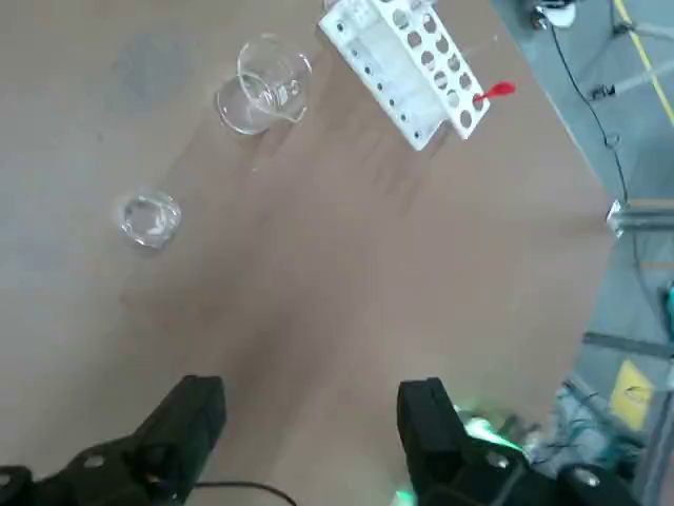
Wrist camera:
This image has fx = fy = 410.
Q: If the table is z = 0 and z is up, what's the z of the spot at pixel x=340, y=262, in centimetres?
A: 0 centimeters
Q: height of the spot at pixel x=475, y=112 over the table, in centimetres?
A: 10 centimeters
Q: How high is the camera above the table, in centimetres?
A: 46 centimeters
